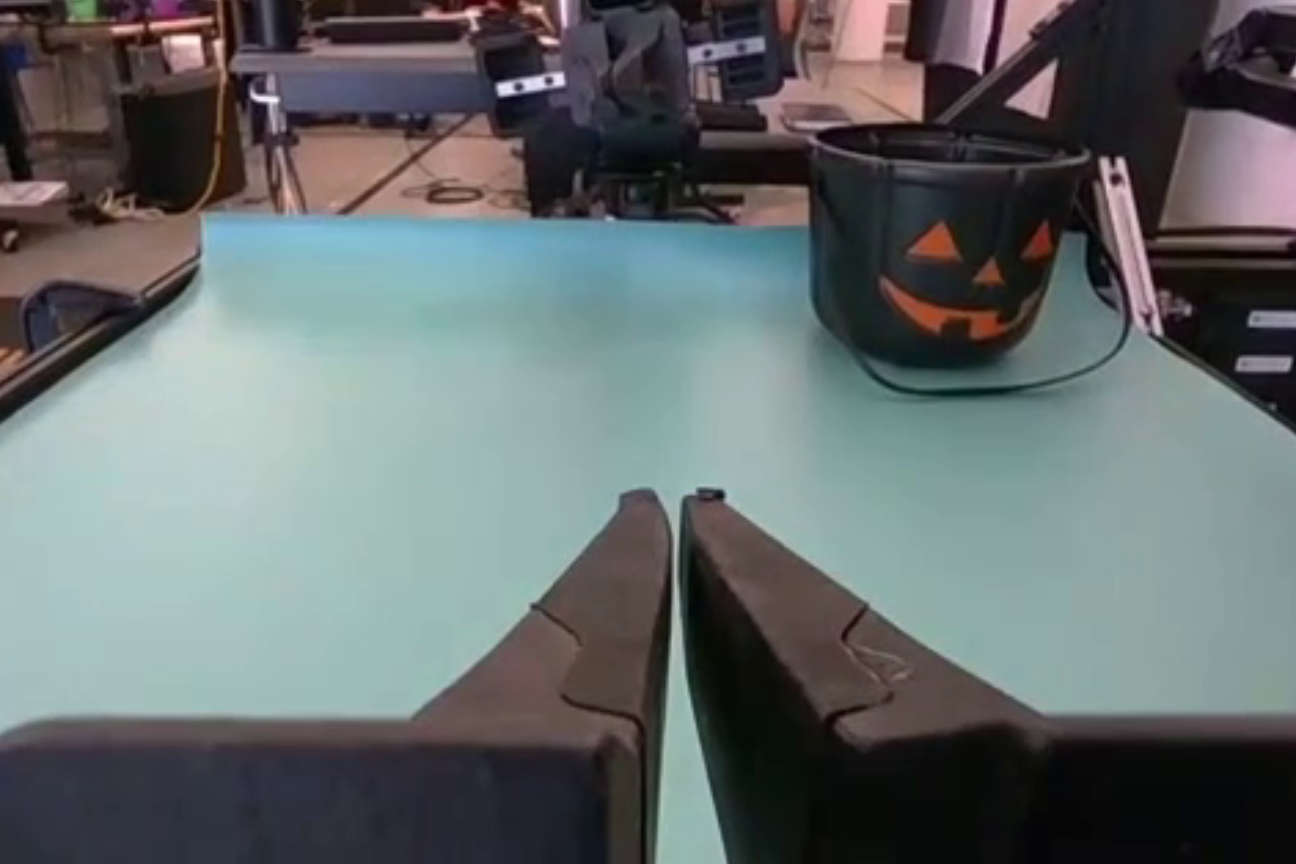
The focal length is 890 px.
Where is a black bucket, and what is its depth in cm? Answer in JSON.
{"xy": [945, 202], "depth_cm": 50.7}
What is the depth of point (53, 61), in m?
4.212
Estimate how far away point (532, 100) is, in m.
0.581
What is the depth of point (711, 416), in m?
0.503
